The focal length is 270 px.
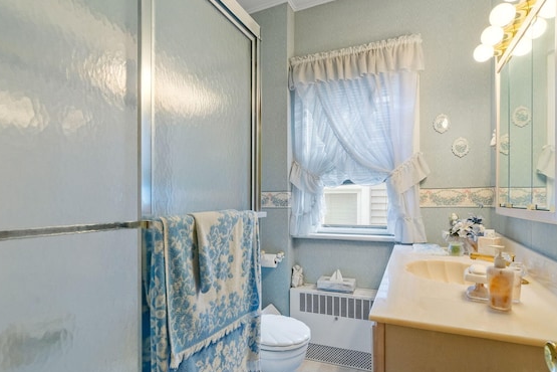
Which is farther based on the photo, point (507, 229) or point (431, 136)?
point (431, 136)

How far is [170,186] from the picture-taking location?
0.94m

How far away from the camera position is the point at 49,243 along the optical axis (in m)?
0.62

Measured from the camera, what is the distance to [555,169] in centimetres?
86

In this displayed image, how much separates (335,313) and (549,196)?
60.8 inches

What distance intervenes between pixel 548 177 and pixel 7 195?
1.54m

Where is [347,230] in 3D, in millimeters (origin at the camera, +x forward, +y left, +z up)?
(2261, -589, -378)

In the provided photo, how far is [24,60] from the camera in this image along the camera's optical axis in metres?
0.58

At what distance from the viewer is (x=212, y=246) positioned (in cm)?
98

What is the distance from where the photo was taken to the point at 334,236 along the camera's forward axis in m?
2.17

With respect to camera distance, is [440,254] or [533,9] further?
[440,254]

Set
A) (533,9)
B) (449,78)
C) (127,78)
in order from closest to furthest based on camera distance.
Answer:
(127,78) → (533,9) → (449,78)

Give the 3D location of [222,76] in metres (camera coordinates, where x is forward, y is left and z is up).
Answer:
(1.23, 0.25, 0.48)

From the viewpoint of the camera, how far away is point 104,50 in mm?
747

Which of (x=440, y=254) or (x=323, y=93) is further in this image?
(x=323, y=93)

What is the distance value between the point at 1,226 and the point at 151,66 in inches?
22.4

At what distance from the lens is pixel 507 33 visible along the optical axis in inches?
53.2

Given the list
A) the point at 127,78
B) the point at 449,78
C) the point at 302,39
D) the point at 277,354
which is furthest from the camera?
the point at 302,39

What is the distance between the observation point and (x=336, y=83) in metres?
2.18

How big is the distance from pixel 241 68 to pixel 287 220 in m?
1.27

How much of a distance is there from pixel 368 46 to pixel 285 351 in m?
2.17

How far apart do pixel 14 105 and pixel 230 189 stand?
78 cm

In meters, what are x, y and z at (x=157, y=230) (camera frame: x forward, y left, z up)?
(0.83, 0.36, -0.13)
